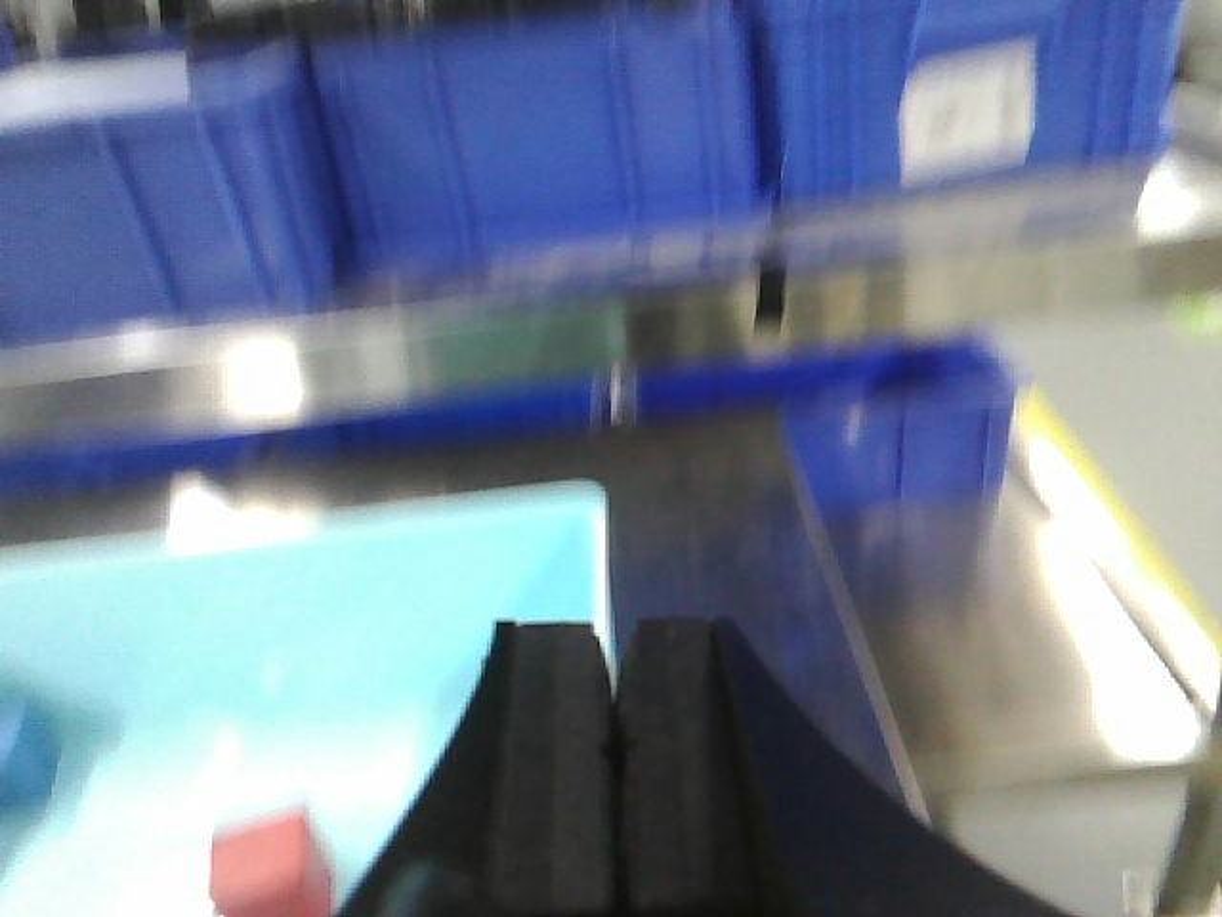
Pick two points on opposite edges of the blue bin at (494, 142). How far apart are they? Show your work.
Real span ≈ 32.3 cm
Edge pixels: (338, 162), (753, 111)
Span in the image = √((753 − 338)² + (162 − 111)²) = 418 px
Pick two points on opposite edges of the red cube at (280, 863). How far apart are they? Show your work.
Real span ≈ 4.0 cm
Edge pixels: (212, 863), (327, 863)
Span in the image = 327 − 212 = 115 px
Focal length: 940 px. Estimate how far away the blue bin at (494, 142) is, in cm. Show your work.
Depth = focal length × real span ÷ span in the image = 940 × 32.3 ÷ 418 = 72.6 cm
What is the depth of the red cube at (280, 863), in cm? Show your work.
Depth = focal length × real span ÷ span in the image = 940 × 4.0 ÷ 115 = 32.7 cm
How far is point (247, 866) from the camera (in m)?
0.335
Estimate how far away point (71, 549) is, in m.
0.617
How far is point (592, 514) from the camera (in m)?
0.391
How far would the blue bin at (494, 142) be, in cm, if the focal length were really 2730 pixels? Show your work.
Depth = focal length × real span ÷ span in the image = 2730 × 32.3 ÷ 418 = 211.0 cm
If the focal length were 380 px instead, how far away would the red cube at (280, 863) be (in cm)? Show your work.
Depth = focal length × real span ÷ span in the image = 380 × 4.0 ÷ 115 = 13.2 cm
